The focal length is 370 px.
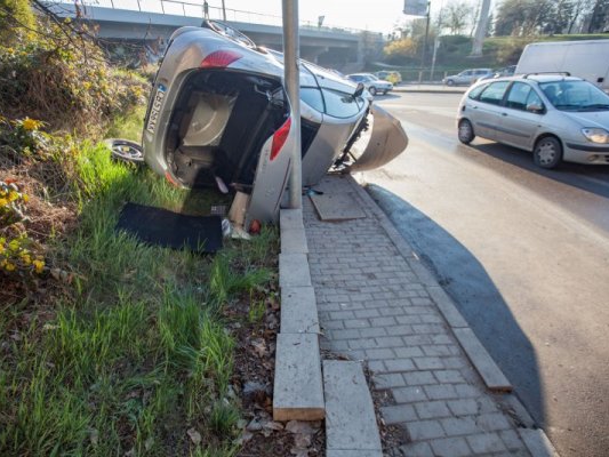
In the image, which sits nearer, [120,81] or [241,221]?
[241,221]

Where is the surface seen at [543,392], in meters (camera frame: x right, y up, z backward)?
(1.71, -1.18, -2.66)

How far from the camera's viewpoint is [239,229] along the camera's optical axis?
4281 millimetres

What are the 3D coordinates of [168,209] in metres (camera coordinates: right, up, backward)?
(-1.69, 0.23, -4.48)

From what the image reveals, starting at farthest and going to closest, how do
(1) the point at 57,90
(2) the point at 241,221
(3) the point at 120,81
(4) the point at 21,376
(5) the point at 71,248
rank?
(3) the point at 120,81 > (1) the point at 57,90 > (2) the point at 241,221 > (5) the point at 71,248 > (4) the point at 21,376

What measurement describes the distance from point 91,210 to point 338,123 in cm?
333

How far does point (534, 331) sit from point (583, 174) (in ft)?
18.2

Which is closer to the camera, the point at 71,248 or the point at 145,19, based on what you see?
the point at 71,248

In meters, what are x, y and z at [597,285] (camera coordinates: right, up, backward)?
(3.03, -0.59, -3.86)

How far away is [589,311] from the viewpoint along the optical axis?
3479 millimetres

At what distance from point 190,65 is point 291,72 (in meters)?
1.12

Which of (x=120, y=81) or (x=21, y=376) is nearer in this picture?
(x=21, y=376)

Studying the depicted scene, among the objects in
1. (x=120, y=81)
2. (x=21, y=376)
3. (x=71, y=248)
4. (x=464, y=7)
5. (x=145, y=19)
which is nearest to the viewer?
(x=21, y=376)

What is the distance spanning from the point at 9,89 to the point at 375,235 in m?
5.29

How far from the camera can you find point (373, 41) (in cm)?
6251

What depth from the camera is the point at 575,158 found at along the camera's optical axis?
7.00m

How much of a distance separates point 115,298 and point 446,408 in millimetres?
2523

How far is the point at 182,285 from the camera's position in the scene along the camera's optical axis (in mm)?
3235

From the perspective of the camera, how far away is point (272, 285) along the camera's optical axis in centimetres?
335

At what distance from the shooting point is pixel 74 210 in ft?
11.7

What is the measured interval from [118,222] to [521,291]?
422 centimetres

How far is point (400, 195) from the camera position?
20.9 feet

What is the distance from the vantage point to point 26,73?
502 cm
